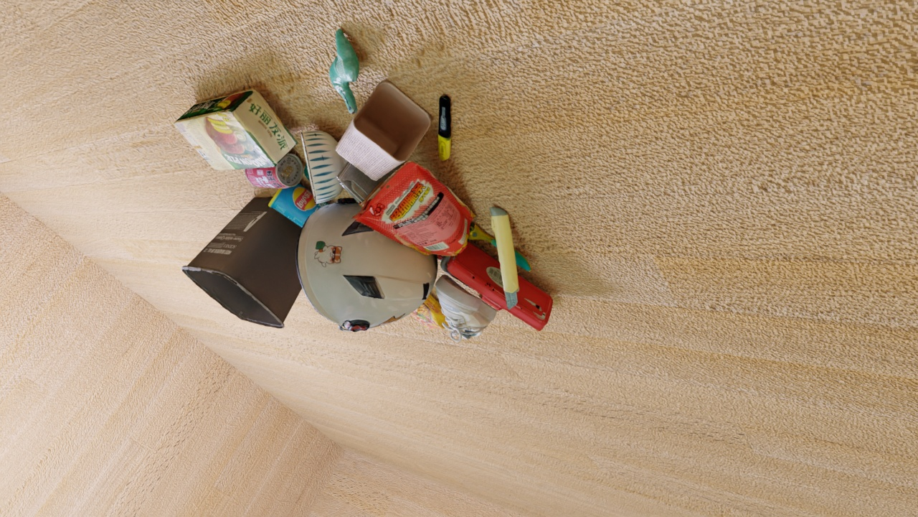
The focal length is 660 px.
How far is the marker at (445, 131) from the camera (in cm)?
91.2
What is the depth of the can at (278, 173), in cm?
119.4
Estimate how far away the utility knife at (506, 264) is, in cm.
105.2
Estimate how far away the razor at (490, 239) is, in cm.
109.3
